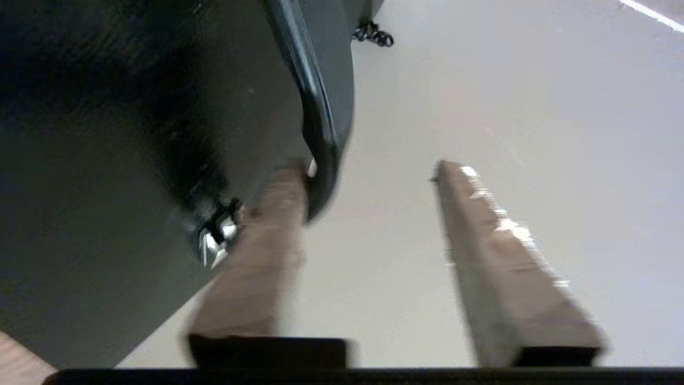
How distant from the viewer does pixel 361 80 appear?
41.4 centimetres

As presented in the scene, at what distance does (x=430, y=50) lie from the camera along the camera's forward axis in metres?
0.391

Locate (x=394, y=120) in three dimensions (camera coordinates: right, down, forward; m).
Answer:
(0.060, -0.086, 0.400)

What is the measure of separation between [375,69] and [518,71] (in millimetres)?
156

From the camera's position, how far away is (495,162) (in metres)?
0.374

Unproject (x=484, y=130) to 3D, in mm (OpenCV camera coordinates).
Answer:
(154, -69, 375)

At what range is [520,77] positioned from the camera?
14.57 inches

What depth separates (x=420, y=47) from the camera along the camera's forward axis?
0.394 metres

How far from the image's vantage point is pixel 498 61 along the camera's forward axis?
372mm

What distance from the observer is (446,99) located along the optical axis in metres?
0.385

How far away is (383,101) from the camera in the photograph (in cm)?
40.4

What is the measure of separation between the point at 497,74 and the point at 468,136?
0.073 metres

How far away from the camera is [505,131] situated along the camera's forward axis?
372mm

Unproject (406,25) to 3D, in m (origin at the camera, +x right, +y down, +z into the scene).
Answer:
(0.074, -0.197, 0.400)
